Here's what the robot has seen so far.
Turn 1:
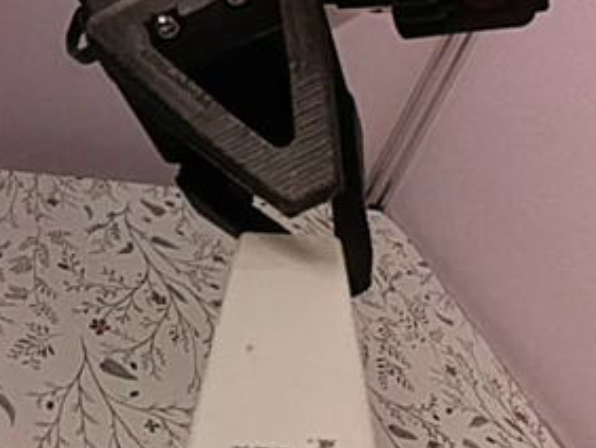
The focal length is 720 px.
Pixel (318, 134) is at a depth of 16.7 centimetres.
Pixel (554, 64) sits 80.3 centimetres from the camera.
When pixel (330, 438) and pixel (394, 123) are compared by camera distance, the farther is pixel (394, 123).
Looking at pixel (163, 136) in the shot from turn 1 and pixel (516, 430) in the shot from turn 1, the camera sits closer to pixel (163, 136) in the shot from turn 1.
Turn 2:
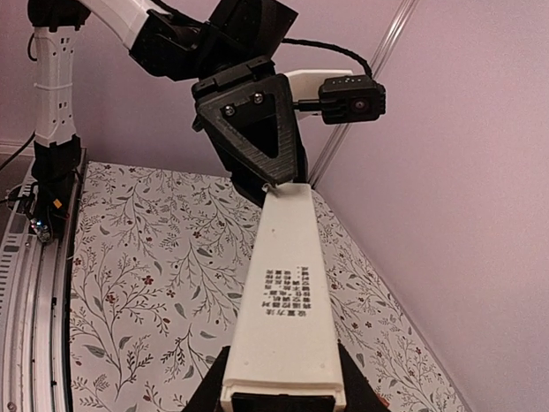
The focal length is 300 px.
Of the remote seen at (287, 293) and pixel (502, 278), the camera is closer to the remote seen at (287, 293).
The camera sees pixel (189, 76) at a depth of 27.5 centimetres.
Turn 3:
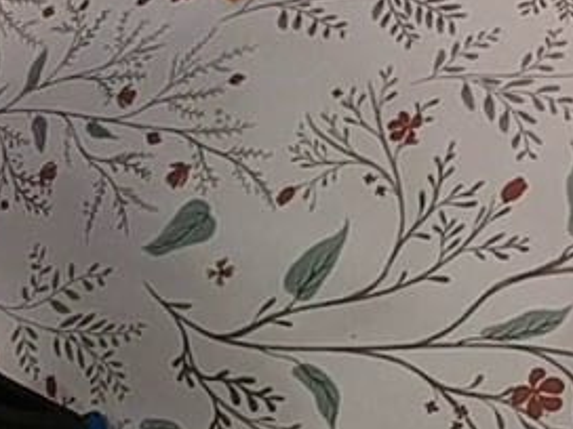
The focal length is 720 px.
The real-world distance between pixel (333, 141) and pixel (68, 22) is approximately 18.1 centimetres.
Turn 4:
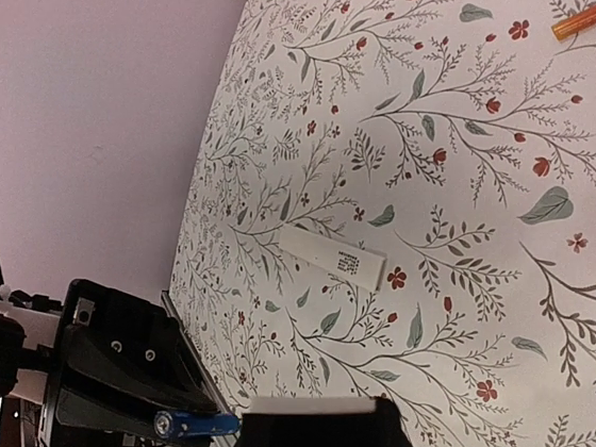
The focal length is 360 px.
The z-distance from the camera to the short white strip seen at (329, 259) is 32.2 centimetres.
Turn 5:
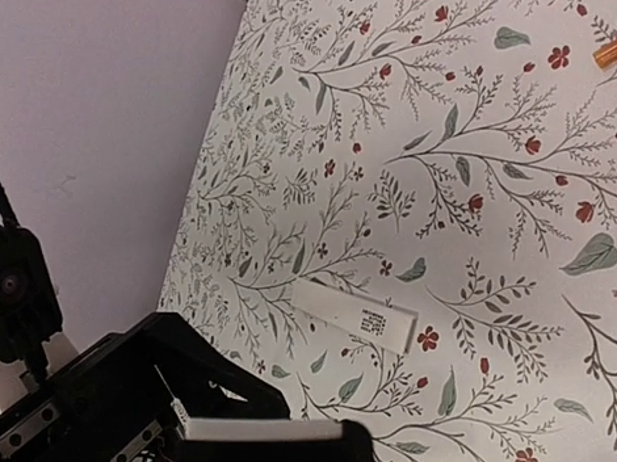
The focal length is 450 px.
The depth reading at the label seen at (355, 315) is 35.0 centimetres.
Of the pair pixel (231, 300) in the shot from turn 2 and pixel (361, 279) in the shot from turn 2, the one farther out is pixel (361, 279) in the shot from turn 2.
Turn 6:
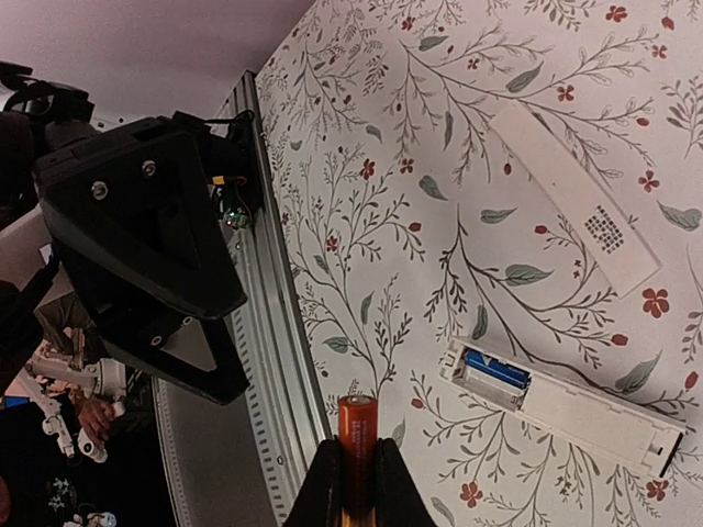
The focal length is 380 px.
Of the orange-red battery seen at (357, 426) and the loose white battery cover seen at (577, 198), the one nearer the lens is the orange-red battery.
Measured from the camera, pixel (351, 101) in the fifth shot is 41.5 centimetres away.
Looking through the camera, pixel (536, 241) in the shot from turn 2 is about 44.5 centimetres away.
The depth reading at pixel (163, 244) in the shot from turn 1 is 73.2 centimetres.
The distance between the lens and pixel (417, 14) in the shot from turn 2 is 69.9 centimetres.
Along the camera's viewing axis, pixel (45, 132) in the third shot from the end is 58.1 centimetres out.
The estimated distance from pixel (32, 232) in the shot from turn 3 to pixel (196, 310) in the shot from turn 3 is 10.4 centimetres.
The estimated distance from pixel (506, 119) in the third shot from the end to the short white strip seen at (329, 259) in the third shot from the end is 18.9 centimetres.
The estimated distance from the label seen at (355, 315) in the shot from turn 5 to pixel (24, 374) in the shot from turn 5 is 24.5 centimetres.
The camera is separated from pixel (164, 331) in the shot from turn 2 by 41.3 centimetres.
